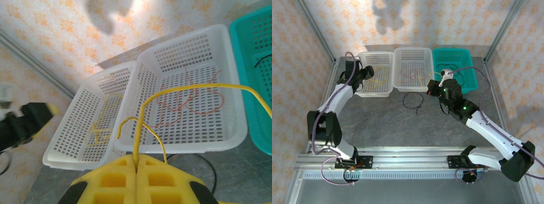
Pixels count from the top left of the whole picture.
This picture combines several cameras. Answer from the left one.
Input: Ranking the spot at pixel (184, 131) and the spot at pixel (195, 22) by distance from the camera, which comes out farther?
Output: The spot at pixel (195, 22).
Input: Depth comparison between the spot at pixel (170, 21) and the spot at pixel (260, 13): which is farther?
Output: It's the spot at pixel (170, 21).
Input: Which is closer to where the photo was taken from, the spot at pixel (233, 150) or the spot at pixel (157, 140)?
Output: That would be the spot at pixel (233, 150).
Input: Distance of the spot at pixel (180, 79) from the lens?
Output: Close to 0.52 meters.
